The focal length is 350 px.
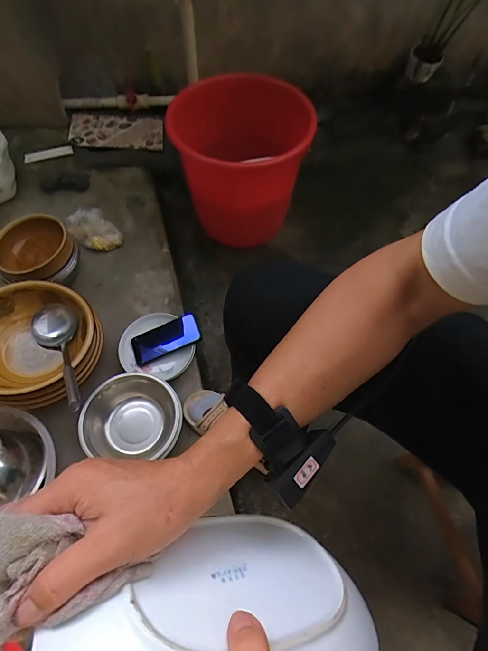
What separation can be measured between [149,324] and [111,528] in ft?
2.120

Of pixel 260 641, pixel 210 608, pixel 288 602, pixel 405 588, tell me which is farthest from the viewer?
pixel 405 588

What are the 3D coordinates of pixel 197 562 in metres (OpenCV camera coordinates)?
(-0.035, 0.179, 0.264)

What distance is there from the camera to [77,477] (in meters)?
0.239

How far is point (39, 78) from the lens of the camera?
1097 millimetres

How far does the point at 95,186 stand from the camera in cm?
108.6

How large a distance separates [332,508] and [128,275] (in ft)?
2.517

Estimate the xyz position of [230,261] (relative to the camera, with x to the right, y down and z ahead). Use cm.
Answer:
(-4.0, -19.1, 104.1)

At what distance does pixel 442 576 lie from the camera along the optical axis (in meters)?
0.696

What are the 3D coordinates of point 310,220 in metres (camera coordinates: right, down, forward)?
(0.221, -0.346, 1.158)

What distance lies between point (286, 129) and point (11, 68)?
2.903ft

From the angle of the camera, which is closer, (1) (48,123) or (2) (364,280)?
(2) (364,280)

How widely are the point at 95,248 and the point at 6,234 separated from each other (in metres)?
0.204

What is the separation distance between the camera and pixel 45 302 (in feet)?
2.532

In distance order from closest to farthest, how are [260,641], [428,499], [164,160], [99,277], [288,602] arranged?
[260,641] < [288,602] < [428,499] < [99,277] < [164,160]

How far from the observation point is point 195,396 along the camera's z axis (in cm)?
77.5

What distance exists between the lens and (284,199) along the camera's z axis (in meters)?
0.902

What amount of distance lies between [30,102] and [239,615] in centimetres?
145.1

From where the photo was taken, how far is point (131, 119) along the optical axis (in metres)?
1.245

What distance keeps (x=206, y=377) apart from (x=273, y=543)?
61.0 centimetres

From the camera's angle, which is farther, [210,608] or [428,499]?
[428,499]

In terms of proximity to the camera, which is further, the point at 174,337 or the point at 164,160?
the point at 164,160

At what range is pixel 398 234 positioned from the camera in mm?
1184
